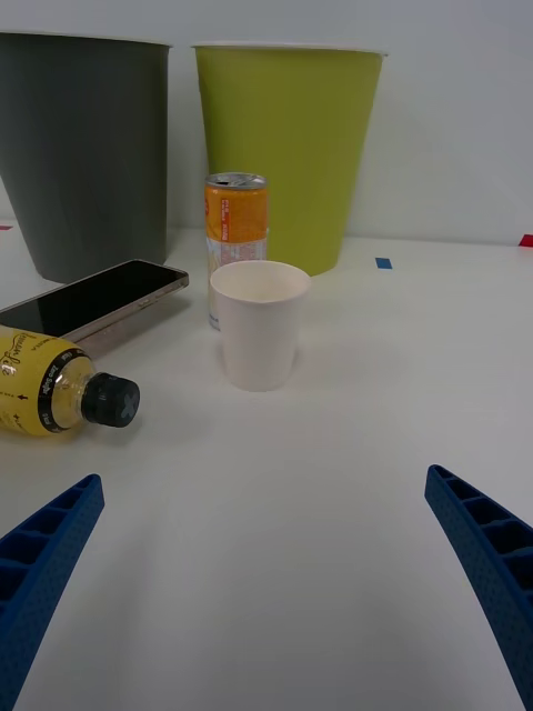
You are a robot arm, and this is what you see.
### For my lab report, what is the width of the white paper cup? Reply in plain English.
roughly 57 millimeters

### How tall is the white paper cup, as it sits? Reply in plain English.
It's 82 millimeters tall.

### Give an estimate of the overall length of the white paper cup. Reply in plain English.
About 100 millimeters, I think.

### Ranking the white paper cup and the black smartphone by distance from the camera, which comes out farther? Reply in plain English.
I'd go with the black smartphone.

